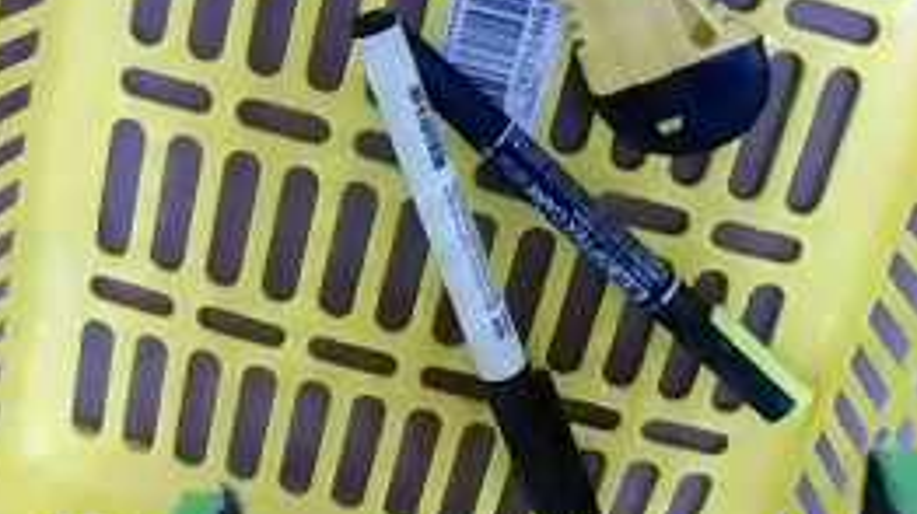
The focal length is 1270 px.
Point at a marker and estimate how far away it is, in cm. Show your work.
Pixel: (722, 344)
Edges: (361, 19), (793, 407)
Size in the image = √((793 − 361)² + (407 − 19)²) = 581 px
Actual size ≈ 13.3 cm
Distance = focal length × actual size ÷ size in the image = 1270 × 13.3 ÷ 581 = 29.1 cm
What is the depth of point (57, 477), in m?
0.308
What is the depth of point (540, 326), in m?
0.292
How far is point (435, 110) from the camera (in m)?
0.271
